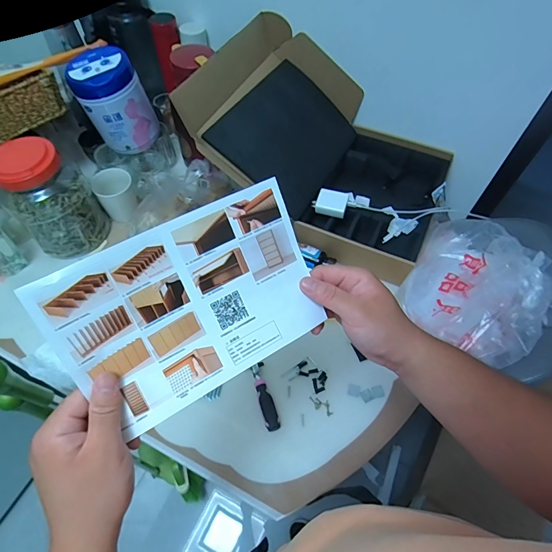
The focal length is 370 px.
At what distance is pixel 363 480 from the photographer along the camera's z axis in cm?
121.1

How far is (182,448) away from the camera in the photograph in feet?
2.00

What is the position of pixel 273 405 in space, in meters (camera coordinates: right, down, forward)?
(-0.003, 0.218, 0.624)

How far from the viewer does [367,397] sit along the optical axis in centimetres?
65.7

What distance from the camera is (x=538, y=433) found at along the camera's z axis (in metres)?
0.31

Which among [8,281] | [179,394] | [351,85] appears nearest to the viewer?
[179,394]

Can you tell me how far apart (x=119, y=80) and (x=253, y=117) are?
0.877 ft

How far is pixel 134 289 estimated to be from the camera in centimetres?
28.3

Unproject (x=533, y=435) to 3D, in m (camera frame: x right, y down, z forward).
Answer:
(0.212, 0.131, 0.307)

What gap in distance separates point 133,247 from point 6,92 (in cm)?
64.4

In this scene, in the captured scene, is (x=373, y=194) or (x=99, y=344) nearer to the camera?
(x=99, y=344)

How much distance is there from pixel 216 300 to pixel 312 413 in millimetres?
407

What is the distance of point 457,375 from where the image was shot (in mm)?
325

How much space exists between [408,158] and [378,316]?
688 mm

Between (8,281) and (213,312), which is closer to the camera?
(213,312)

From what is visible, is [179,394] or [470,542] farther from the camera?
[179,394]

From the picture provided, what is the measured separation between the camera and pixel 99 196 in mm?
813

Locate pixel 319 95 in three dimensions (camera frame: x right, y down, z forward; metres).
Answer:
(0.102, -0.422, 0.876)

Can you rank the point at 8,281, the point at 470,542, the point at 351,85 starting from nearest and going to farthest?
the point at 470,542 < the point at 8,281 < the point at 351,85

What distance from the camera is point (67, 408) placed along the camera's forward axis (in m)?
0.27

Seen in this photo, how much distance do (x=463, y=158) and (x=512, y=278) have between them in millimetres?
430

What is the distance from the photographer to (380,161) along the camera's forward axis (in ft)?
2.92

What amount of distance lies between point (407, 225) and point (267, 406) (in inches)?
20.31
